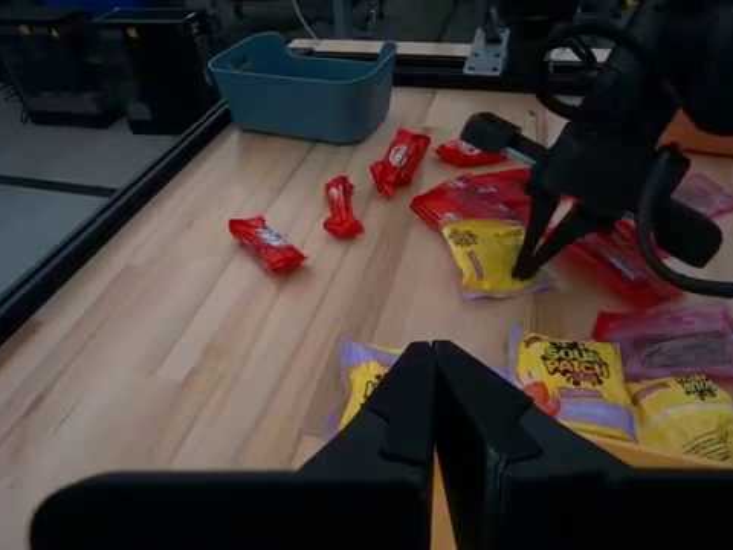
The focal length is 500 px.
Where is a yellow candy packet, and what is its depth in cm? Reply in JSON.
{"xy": [484, 242], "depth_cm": 41.1}
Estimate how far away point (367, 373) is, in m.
0.314
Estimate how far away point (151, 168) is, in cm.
52.0
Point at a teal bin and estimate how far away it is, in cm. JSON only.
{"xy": [301, 97], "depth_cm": 53.5}
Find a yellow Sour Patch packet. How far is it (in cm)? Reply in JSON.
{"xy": [365, 359], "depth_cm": 32.6}
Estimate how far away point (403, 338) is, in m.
0.356
